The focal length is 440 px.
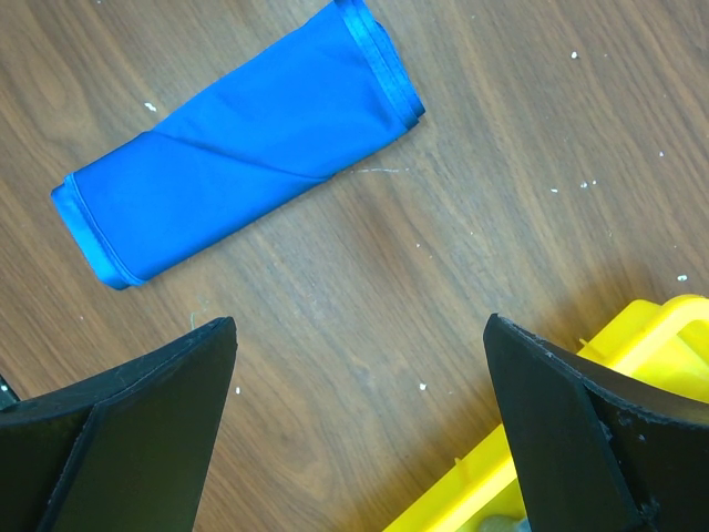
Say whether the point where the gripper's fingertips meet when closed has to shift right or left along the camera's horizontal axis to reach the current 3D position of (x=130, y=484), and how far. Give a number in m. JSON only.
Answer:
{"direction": "left", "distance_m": 0.043}

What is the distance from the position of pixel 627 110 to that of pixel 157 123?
0.31 m

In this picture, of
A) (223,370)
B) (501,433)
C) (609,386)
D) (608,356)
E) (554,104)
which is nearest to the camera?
(609,386)

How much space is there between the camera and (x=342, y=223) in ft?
1.00

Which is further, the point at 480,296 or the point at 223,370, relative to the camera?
the point at 480,296

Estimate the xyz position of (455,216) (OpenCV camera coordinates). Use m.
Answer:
(0.063, -0.039, 0.299)

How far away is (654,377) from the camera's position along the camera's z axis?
31.0cm

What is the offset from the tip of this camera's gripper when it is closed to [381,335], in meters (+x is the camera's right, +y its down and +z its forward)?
(0.015, 0.028, 0.169)

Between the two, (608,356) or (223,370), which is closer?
(223,370)

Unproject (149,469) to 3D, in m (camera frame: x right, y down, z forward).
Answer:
(-0.044, 0.041, 0.089)

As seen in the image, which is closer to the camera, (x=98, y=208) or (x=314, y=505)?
(x=98, y=208)

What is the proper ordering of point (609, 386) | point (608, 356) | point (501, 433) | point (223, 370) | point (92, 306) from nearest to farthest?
point (609, 386) < point (223, 370) < point (608, 356) < point (501, 433) < point (92, 306)

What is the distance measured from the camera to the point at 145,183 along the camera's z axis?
0.29 m

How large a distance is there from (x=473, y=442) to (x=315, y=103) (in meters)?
0.27

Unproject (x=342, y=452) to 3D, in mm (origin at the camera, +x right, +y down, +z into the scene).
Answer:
(-16, 140, 339)

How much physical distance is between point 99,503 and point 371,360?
0.839ft

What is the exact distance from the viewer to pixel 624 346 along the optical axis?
25.1 cm

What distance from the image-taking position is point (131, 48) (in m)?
0.29

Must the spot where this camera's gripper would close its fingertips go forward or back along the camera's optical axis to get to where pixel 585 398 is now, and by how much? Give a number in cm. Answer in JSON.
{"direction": "back", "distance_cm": 6.6}

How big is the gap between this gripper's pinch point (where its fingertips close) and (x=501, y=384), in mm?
49

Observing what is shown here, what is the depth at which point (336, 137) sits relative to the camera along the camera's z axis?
0.895 ft

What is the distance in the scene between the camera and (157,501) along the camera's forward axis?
9.3cm

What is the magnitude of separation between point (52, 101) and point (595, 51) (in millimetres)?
367

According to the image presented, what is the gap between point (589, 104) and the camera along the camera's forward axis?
28.0cm

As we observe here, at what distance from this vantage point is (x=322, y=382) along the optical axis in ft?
1.08

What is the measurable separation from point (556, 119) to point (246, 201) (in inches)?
8.29

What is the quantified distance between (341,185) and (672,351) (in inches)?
10.27
